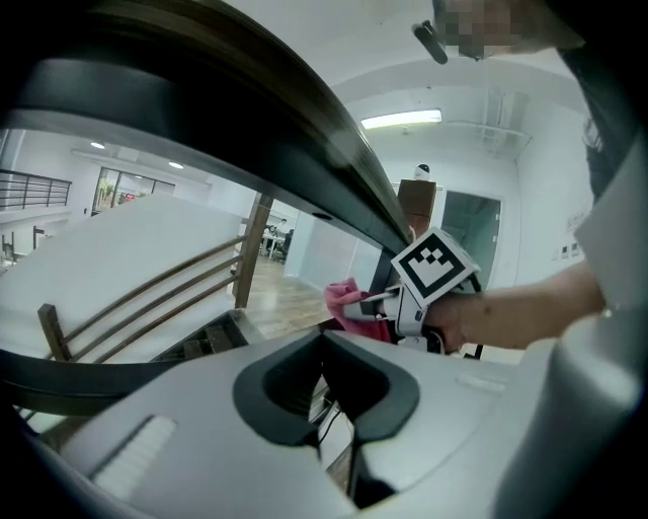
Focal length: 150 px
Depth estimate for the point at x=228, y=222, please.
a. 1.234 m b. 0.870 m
a. 1.234 m
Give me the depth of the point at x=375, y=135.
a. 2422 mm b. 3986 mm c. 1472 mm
a. 2422 mm
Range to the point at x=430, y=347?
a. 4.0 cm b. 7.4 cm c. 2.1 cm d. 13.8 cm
d. 13.8 cm
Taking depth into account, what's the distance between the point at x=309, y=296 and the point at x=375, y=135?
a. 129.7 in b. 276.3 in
a. 129.7 in
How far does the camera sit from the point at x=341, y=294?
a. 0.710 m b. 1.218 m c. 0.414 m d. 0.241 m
d. 0.241 m
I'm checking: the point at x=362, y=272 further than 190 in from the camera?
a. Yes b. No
b. No
